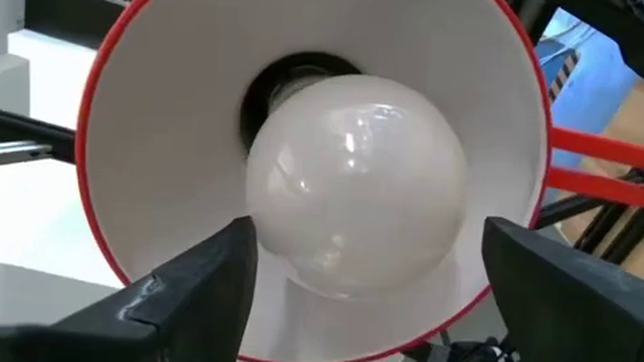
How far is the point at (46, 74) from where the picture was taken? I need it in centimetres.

310.8 centimetres.

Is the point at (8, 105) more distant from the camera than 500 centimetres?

No.

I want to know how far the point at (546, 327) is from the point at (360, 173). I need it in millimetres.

50 millimetres.

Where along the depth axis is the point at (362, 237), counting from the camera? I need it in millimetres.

106 millimetres.

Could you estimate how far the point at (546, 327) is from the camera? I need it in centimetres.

8.0 centimetres.

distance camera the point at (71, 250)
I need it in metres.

2.634 metres.

